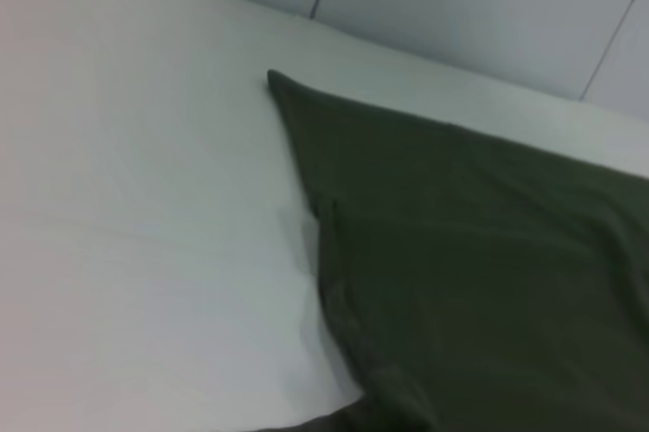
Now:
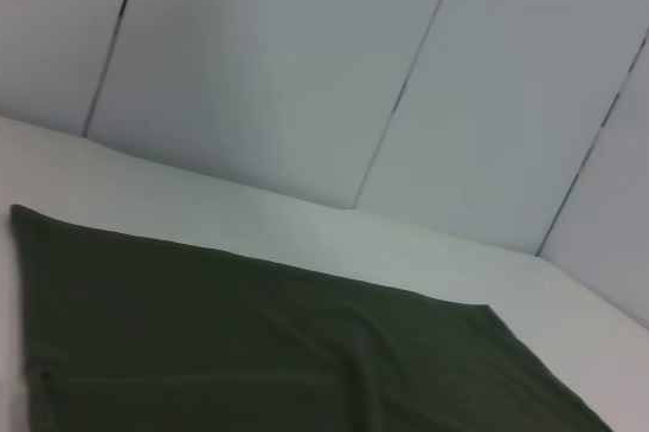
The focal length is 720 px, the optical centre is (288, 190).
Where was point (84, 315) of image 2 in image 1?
[347, 166]
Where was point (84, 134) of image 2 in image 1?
[312, 16]
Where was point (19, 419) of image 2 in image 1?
[312, 239]
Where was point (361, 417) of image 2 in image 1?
[624, 283]
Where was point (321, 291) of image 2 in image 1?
[563, 171]
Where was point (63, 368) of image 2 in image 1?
[340, 205]
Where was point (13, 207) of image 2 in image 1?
[269, 72]
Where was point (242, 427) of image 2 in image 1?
[508, 274]
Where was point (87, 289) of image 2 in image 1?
[344, 145]
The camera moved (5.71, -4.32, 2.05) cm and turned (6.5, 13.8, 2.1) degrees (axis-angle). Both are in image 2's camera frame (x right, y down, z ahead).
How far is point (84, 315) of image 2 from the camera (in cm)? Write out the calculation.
In image 1: (347, 166)
Lens distortion: small
Corrected for the turn = (347, 166) rotated by (-6.5, -13.8, -2.1) degrees = (173, 249)
Shift in x = 173 − 84 = 89 px
Pixels from centre = 173 − 288 = -115 px
Depth = (focal length × move right − pixels from centre × move ahead) ÷ shift = (720 × 5.71 − (-115) × 2.05) ÷ 89 = (4111.2 − (-235.75)) ÷ 89 = 4346.95 ÷ 89 = 48.8 cm
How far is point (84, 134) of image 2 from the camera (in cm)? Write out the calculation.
In image 1: (312, 16)
Lens distortion: small
Corrected for the turn = (312, 16) rotated by (-6.5, -13.8, -2.1) degrees = (133, 100)
Shift in x = 133 − 84 = 49 px
Pixels from centre = 133 − 288 = -155 px
Depth = (focal length × move right − pixels from centre × move ahead) ÷ shift = (720 × 5.71 − (-155) × 2.05) ÷ 49 = (4111.2 − (-317.75)) ÷ 49 = 4428.95 ÷ 49 = 90.4 cm
